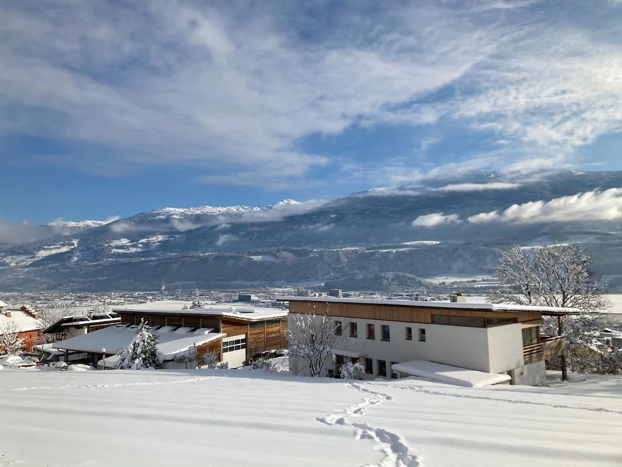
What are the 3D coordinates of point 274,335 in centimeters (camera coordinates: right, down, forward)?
(-339, 962, 3703)

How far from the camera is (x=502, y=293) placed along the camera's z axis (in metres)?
33.8

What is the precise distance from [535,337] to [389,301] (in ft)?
29.5

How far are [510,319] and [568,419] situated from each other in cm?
1511

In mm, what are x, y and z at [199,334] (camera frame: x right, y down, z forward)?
(-8888, 8022, 31344)

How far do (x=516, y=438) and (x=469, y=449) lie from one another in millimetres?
1201

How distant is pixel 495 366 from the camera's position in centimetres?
1995

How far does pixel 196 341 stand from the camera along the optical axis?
1153 inches

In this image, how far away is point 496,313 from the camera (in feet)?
66.7

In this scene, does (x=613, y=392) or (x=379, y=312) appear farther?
(x=379, y=312)

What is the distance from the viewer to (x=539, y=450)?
518 cm

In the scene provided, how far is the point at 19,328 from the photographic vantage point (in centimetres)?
5412

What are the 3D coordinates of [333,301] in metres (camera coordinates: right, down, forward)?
(1.58, 4.75, 27.66)

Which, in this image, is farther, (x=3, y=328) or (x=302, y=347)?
(x=3, y=328)

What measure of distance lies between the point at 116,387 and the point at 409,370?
559 inches

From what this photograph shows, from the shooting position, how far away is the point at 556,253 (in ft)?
108

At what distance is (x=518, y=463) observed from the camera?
466 cm

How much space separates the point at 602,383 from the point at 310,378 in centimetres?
1443

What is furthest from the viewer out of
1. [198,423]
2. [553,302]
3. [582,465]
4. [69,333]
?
[69,333]

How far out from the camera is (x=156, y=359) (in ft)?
80.4

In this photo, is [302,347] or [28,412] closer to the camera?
[28,412]

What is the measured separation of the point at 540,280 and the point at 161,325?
32745 millimetres

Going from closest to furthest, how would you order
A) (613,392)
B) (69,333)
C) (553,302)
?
(613,392), (553,302), (69,333)
